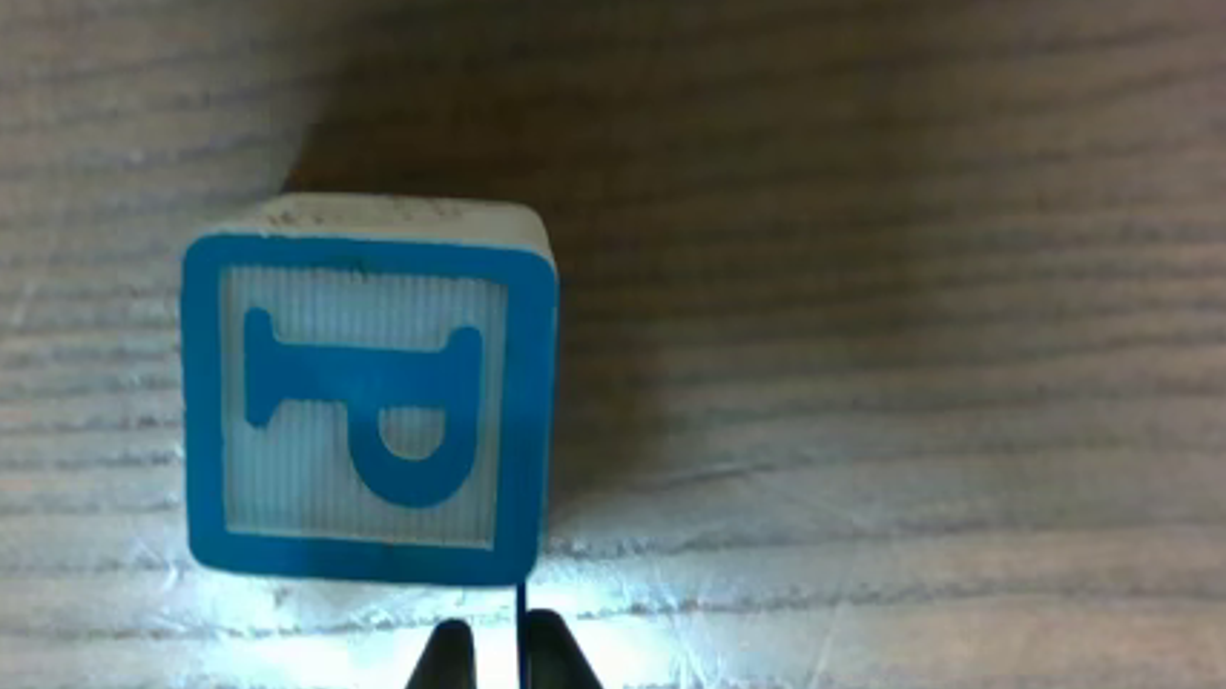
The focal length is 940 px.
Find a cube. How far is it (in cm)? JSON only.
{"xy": [366, 302], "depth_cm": 7.3}
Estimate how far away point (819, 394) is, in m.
0.104
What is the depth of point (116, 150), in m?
0.100
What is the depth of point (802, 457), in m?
0.106
